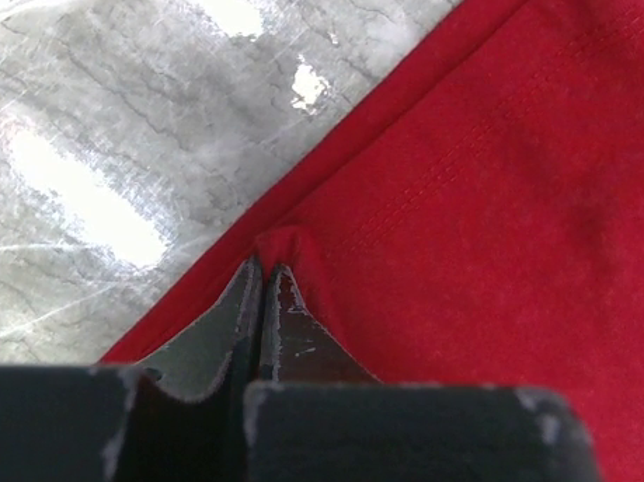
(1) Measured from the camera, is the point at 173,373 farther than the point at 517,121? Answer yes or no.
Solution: no
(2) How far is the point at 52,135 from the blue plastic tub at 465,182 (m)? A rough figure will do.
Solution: no blue plastic tub in view
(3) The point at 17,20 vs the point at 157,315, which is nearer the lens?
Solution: the point at 17,20
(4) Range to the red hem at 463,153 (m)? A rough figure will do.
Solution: 0.16 meters
